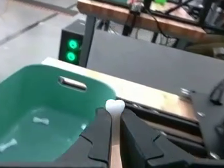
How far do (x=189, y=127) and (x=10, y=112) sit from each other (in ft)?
0.971

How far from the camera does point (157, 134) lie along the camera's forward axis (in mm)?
77

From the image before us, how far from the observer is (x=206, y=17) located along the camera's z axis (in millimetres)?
1368

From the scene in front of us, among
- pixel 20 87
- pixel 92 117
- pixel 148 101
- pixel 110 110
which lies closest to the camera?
pixel 110 110

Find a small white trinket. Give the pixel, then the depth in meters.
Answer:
[114, 106], 0.103 meters

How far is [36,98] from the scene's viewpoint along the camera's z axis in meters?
0.331

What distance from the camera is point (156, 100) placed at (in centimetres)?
46.0

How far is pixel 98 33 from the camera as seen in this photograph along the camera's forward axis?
4.160 ft

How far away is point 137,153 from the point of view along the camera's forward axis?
68 mm

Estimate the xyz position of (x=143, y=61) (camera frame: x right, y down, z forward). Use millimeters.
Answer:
(188, -138, 1311)

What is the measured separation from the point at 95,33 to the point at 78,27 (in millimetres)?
695

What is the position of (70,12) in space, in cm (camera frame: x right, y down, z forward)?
(-81.8, -142.3, 418.1)

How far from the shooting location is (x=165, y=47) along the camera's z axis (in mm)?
1282

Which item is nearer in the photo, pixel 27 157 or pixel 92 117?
pixel 27 157

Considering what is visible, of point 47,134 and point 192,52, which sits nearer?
point 47,134

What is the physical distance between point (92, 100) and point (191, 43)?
3.756 feet

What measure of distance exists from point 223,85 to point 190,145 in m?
0.206

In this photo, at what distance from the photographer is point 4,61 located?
2.078 meters
